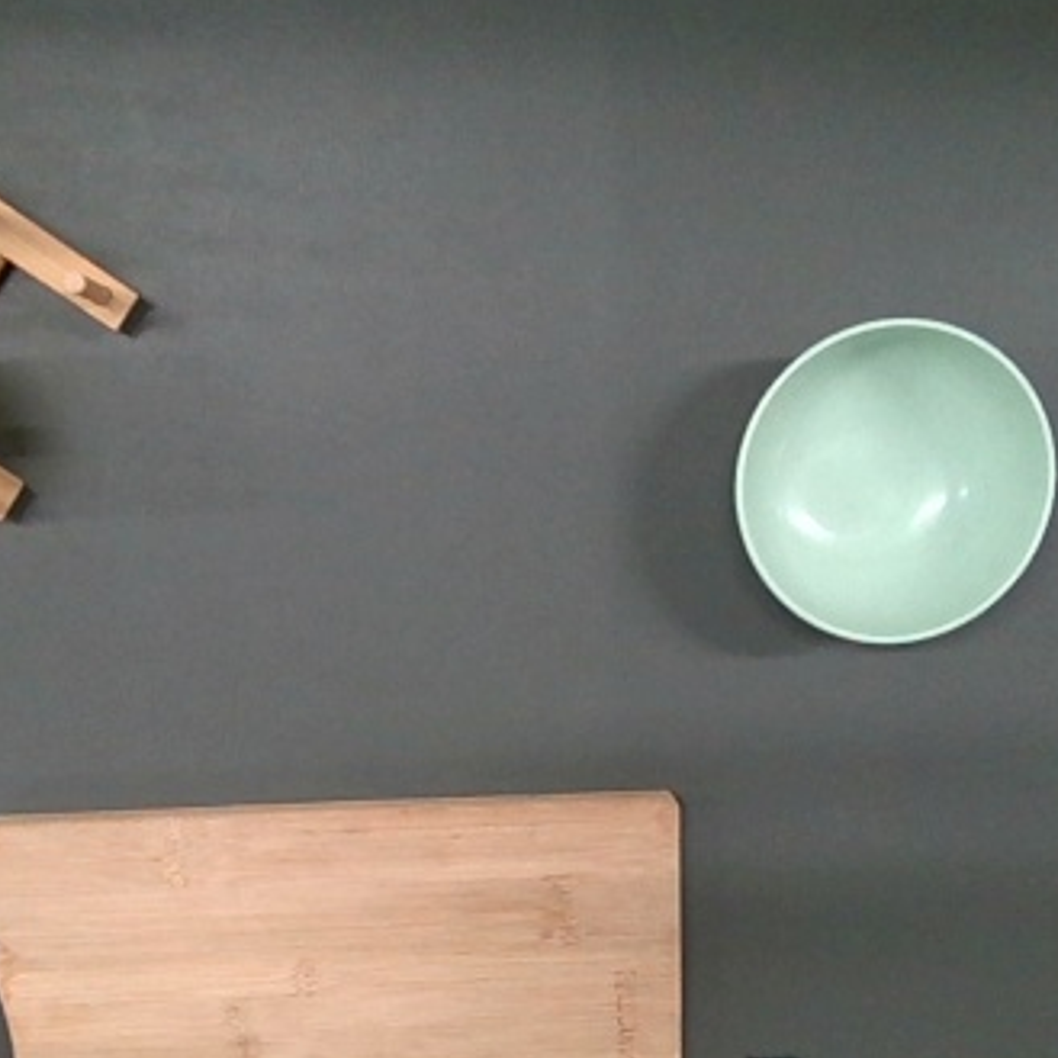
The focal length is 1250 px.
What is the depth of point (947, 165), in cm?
54.8
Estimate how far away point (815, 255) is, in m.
0.555
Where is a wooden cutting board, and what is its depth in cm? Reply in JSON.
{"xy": [326, 1033], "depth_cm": 60.5}
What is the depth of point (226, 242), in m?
0.551
